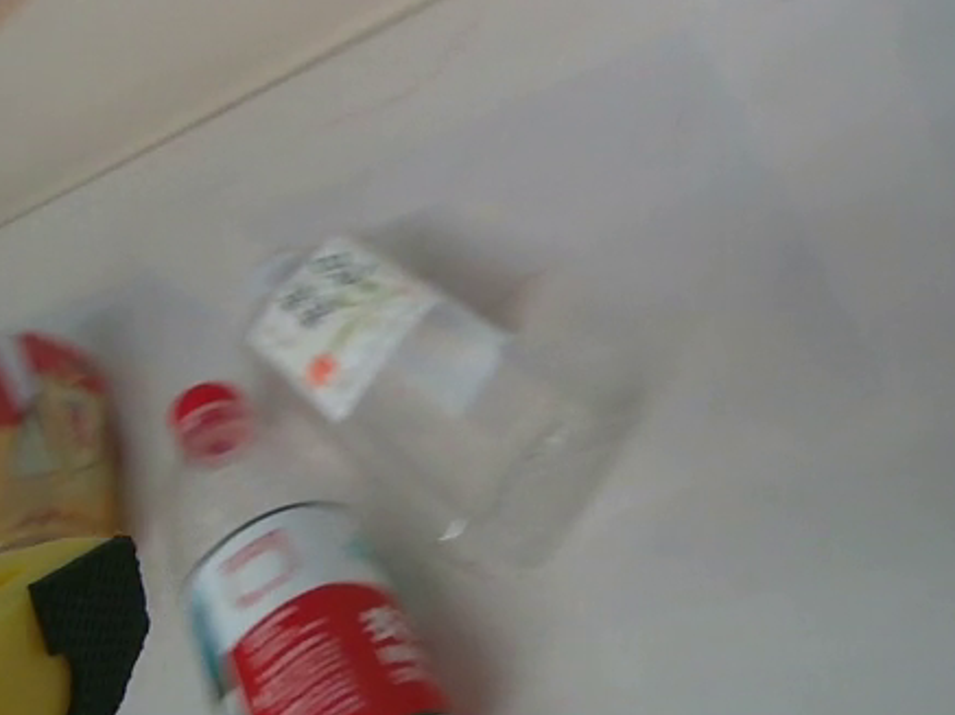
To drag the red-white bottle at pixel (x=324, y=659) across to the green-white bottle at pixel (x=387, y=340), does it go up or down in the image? up
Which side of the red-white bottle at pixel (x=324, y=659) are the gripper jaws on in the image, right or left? right
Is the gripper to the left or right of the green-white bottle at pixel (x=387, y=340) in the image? right
